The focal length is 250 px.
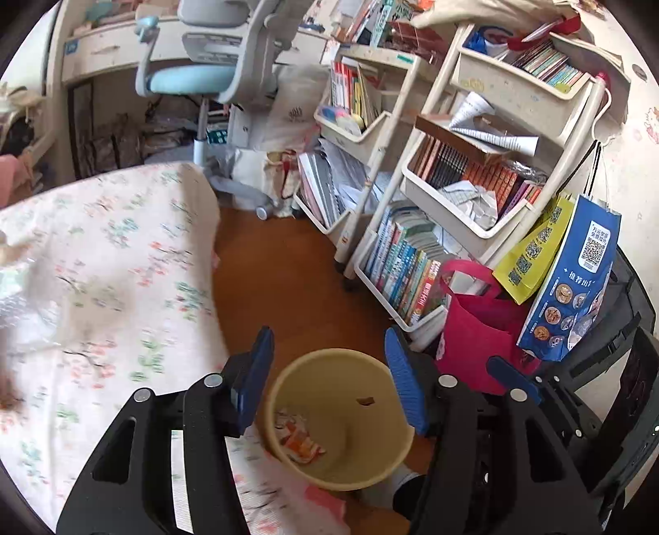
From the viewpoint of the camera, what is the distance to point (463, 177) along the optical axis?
1.596ft

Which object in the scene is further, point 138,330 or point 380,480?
point 380,480

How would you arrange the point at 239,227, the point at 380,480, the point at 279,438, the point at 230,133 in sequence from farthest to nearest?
the point at 230,133 > the point at 239,227 > the point at 279,438 > the point at 380,480

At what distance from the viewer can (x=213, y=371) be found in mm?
140

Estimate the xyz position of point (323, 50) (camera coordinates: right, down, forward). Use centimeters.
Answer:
(-2.2, -107.0, 90.8)

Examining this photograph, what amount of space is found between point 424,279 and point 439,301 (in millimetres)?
81

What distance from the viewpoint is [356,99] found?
2.020ft

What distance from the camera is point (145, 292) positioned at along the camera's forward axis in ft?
0.53

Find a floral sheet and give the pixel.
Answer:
[103, 268]

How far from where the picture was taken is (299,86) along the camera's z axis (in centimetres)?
65.5

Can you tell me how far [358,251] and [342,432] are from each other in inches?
19.51

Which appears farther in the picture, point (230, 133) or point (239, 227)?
point (230, 133)

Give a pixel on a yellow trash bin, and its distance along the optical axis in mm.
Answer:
[393, 462], 264 mm

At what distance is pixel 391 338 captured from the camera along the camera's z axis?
0.11m

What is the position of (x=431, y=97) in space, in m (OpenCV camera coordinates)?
(0.226, -0.373, 0.430)

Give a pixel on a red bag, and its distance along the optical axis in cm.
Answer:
(482, 329), 38.7 cm

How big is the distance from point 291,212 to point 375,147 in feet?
1.60

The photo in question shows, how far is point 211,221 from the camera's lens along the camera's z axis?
1.074 ft

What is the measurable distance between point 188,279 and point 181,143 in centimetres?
130.7

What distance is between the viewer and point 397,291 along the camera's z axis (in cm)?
70.8
